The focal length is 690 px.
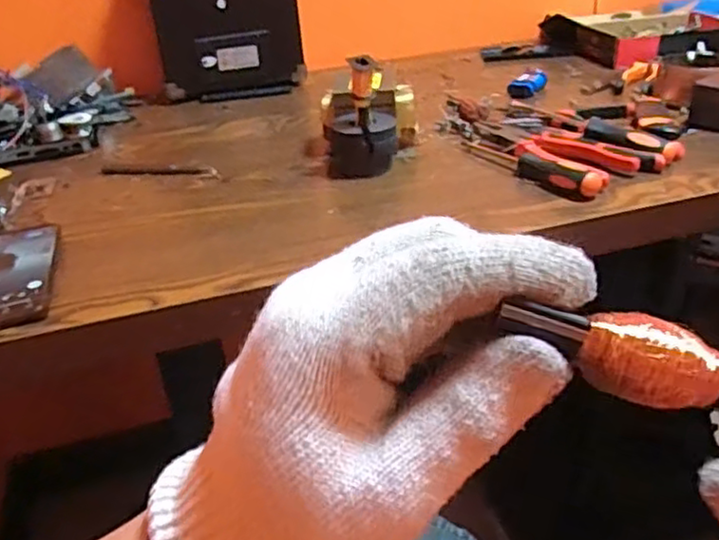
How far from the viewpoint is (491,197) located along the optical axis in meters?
0.66

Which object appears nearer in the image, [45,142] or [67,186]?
[67,186]

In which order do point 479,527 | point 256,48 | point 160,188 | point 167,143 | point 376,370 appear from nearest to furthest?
point 376,370 → point 160,188 → point 167,143 → point 256,48 → point 479,527

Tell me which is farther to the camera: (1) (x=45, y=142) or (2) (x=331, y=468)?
(1) (x=45, y=142)

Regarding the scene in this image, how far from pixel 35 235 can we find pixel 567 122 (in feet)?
1.86

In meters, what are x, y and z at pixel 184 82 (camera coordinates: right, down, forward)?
(-0.249, -0.267, 0.977)

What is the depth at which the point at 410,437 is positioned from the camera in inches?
7.57

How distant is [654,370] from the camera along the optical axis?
0.18 meters

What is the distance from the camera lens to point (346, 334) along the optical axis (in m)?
0.18

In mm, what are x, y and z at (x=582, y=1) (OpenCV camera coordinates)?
(388, -466, 1192)

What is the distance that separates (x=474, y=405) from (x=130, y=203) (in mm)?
581

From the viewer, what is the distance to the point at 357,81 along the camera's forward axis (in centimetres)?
67.4

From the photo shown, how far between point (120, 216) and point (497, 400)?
1.845ft

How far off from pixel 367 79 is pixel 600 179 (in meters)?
0.24

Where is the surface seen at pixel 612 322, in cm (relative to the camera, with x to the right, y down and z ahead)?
(7.0, 1.5, 18.9)

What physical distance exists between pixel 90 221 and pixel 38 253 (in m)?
0.08

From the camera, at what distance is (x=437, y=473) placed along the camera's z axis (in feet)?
0.63

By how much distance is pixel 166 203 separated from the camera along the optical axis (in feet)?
2.28

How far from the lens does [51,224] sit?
653 millimetres

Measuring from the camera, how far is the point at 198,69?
97.3cm

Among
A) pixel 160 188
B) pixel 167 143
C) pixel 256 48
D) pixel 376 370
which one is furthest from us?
pixel 256 48

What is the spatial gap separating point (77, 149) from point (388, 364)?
0.78m

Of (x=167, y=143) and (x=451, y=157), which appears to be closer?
(x=451, y=157)
